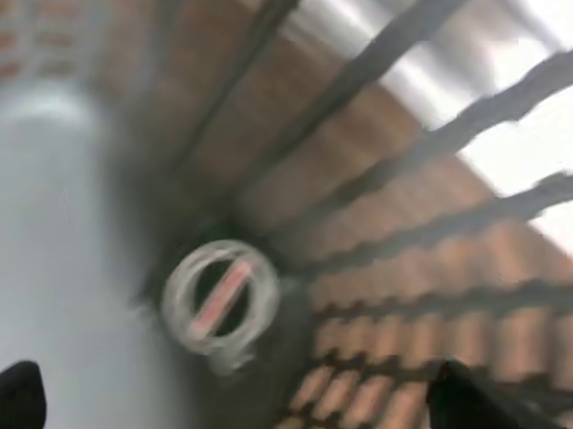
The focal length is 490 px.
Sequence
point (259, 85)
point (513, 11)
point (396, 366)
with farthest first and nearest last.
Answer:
1. point (396, 366)
2. point (259, 85)
3. point (513, 11)

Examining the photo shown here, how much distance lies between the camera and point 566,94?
0.433ft

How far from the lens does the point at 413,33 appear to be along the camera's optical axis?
0.14 metres

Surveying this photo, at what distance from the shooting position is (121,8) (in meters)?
0.20

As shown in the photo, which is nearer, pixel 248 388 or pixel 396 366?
pixel 396 366

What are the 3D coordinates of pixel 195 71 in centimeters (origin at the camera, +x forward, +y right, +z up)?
(20.6, -3.9, 6.1)

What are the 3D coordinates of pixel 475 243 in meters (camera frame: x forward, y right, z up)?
(0.186, 0.068, -0.011)

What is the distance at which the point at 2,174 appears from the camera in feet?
0.79

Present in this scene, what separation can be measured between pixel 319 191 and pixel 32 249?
0.492 ft

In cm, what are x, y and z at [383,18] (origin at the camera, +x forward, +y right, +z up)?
(14.4, 2.7, 5.6)

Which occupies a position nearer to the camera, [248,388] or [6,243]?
[6,243]

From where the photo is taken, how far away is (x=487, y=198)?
0.17m

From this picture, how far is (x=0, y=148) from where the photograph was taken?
244 mm

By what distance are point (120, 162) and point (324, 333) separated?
0.15 metres

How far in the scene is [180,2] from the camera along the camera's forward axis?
18.0 centimetres

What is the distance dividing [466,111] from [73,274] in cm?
20.1

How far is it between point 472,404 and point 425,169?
4.32 inches

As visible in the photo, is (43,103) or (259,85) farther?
(43,103)

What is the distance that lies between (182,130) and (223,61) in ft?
0.21

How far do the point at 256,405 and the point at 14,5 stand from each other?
0.23 meters

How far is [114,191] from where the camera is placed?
0.869ft

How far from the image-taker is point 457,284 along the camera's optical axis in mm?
199

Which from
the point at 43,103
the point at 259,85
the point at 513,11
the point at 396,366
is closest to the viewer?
the point at 513,11
